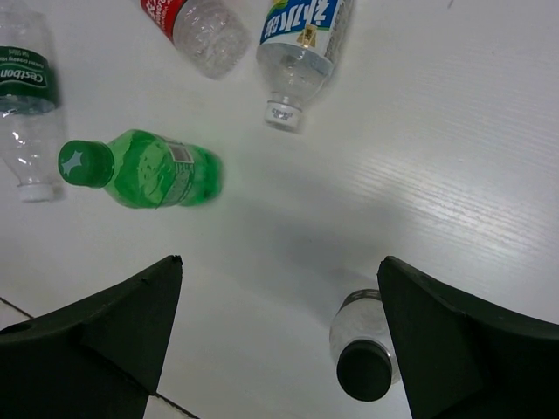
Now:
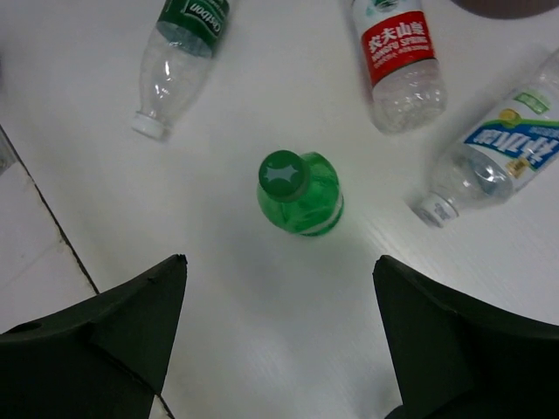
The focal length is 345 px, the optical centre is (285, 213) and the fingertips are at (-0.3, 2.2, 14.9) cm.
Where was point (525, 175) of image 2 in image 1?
[320, 38]
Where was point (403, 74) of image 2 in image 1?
[182, 19]
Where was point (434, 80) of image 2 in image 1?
[208, 8]
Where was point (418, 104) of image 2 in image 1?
[211, 37]
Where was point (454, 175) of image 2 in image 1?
[276, 76]
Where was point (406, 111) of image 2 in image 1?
[208, 48]
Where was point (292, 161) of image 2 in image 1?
[76, 147]
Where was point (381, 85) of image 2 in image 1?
[176, 41]
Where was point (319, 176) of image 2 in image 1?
[129, 146]
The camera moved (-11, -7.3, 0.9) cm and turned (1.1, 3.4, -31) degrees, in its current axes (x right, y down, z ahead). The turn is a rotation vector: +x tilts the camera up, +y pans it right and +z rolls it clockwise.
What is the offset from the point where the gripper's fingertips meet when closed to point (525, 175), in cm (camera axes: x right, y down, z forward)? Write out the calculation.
In image 1: (320, 38)
Lens distortion: small
Without the rotation = (320, 38) rotated by (-1.1, -3.4, 31) degrees = (382, 85)
Disparity in x = 382 − 525 = -143 px
Pixels from centre = 382 − 285 = 97 px
Depth = (focal length × move right − pixels from centre × move ahead) / disparity = (345 × (-11) − 97 × 0.9) / (-143) = (-3795 − 87.3) / (-143) = -3882.3 / (-143) = 27.1 cm
Right of the camera ≈ 19.1 cm
Down from the camera ≈ -3.0 cm
Offset = (right, down, depth) − fingertips = (19.1, -3.0, 27.1) − (-0.3, 2.2, 14.9) = (19.4, -5.2, 12.2) cm
If I closed now, would that point be between the fingertips? no
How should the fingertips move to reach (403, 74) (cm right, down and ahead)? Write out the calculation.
In image 1: (182, 19)
Lens distortion: small
Without the rotation = (182, 19) rotated by (-1.1, -3.4, 31) degrees = (275, -5)
Disparity in x = 275 − 403 = -128 px
Pixels from centre = 275 − 285 = -10 px
Depth = (focal length × move right − pixels from centre × move ahead) / disparity = (345 × (-11) − (-10) × 0.9) / (-128) = (-3795 − (-9)) / (-128) = -3786 / (-128) = 29.6 cm
Right of the camera ≈ 10.2 cm
Down from the camera ≈ -12.1 cm
Offset = (right, down, depth) − fingertips = (10.2, -12.1, 29.6) − (-0.3, 2.2, 14.9) = (10.5, -14.3, 14.7) cm
If I closed now, would that point be between the fingertips? no
